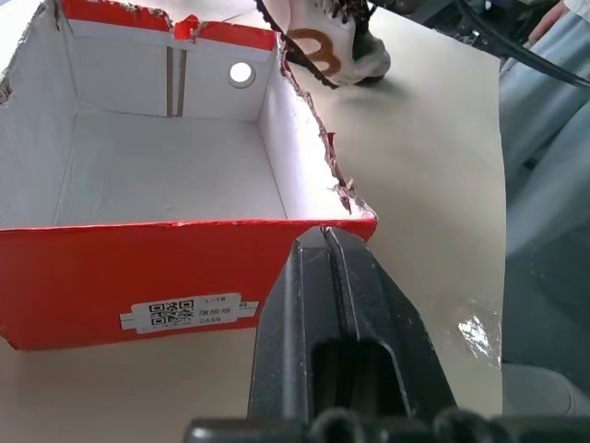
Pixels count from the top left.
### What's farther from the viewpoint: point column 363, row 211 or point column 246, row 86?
point column 246, row 86

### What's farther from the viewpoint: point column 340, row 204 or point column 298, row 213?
point column 298, row 213

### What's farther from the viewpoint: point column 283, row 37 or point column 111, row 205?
point column 283, row 37

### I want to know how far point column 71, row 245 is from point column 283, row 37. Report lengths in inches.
8.4

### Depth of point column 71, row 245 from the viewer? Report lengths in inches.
4.1

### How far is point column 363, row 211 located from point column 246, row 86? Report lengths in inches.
6.3

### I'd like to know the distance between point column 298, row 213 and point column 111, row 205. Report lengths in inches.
4.1

